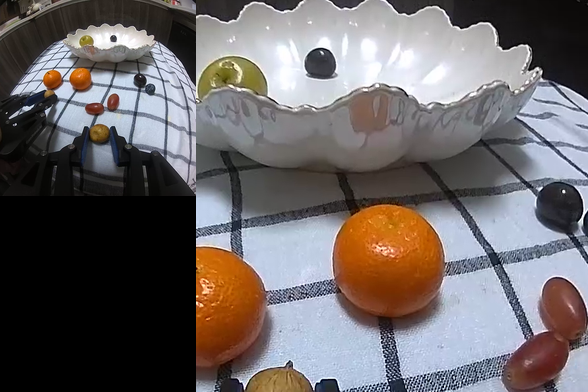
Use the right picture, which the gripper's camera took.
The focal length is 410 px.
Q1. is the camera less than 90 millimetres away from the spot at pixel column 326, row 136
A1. no

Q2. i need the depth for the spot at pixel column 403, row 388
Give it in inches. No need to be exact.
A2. 5 inches

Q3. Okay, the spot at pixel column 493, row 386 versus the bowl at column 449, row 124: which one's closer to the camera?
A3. the spot at pixel column 493, row 386

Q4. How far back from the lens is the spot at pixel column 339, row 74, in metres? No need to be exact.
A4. 0.36 metres

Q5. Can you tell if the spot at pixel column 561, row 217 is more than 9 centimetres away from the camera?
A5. yes

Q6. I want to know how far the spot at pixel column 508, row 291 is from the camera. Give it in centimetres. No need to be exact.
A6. 18 centimetres

